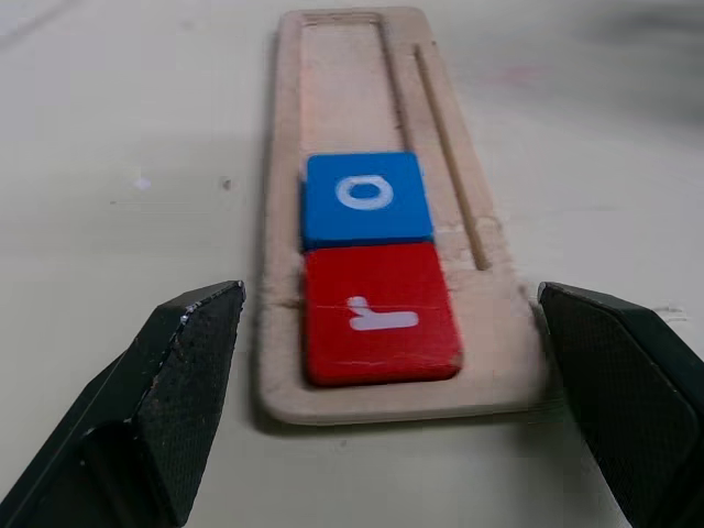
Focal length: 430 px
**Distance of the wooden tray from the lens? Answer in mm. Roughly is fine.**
The distance from the camera to the wooden tray comes out to 154 mm.

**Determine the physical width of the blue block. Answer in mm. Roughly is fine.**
The estimated width of the blue block is 30 mm.

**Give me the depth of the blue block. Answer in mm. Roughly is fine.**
The z-distance from the camera to the blue block is 109 mm.

